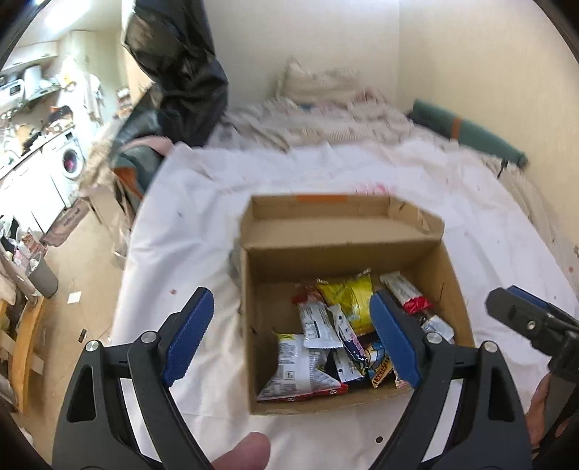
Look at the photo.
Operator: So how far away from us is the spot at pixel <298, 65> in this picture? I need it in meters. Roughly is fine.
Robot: 1.15 m
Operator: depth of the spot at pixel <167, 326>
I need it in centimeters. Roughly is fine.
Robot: 8 cm
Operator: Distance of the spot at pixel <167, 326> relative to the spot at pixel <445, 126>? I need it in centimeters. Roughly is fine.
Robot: 152 cm
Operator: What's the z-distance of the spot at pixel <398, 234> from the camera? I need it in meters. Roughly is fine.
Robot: 0.29 m
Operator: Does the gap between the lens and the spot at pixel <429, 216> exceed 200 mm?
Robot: Yes
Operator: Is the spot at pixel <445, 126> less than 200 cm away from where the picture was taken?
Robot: Yes
